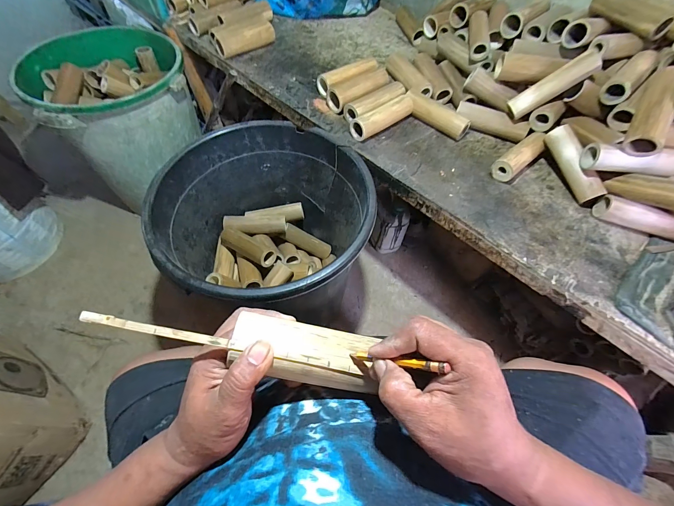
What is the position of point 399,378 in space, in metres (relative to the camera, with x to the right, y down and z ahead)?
(0.043, 0.085, 0.207)

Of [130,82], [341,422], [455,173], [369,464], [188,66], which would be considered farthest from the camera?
[188,66]

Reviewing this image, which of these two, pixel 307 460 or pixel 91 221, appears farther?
pixel 91 221

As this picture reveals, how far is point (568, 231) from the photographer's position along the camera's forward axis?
2.121ft

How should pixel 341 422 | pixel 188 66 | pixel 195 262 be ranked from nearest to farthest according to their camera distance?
pixel 341 422 → pixel 195 262 → pixel 188 66

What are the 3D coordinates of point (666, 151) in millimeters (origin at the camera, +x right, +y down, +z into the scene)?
(661, -202, 608)

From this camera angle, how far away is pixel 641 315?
531 millimetres

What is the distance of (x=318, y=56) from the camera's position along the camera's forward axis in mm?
955

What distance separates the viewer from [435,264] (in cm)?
116.7

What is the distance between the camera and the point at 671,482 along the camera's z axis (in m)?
0.695

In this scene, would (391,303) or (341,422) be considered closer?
(341,422)

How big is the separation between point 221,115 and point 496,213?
122.8 cm

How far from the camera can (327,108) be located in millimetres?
821

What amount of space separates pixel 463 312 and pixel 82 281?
1.405 metres

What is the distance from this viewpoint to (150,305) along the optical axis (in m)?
1.099

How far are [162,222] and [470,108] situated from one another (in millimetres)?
798

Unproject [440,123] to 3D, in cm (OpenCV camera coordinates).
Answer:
(26.6, -33.0, 78.0)

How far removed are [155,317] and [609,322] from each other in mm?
1266

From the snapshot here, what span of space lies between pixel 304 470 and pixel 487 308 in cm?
103.1

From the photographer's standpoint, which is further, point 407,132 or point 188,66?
point 188,66

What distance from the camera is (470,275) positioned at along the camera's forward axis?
43.62 inches

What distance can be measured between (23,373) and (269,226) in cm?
72.4

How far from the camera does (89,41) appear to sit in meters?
0.999
